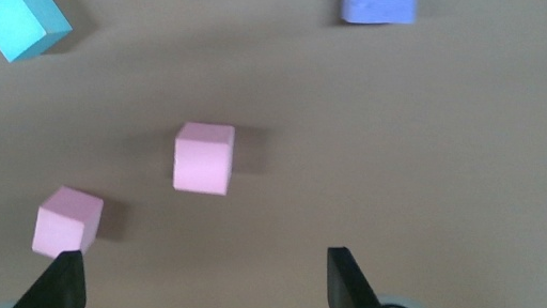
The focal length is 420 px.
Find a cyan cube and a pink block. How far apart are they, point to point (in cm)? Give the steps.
Cyan cube: at (24, 21), depth ≈ 44.3 cm
Pink block: at (204, 147), depth ≈ 45.6 cm
Difference across the image ≈ 23.7 cm
Depth difference = 45.6 - 44.3 = 1.3 cm
Total distance = √(difference across the image² + depth difference²) = √(23.7² + 1.3²) = 23.7 cm
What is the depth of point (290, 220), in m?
0.53
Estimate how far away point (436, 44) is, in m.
0.46
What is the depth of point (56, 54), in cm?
51.2
